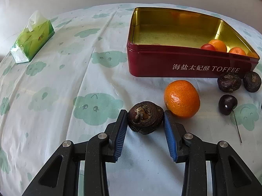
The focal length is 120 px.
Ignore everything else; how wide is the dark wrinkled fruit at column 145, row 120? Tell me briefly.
1.3 inches or so.
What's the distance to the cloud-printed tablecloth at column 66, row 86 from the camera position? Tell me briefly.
6.1 inches, roughly.
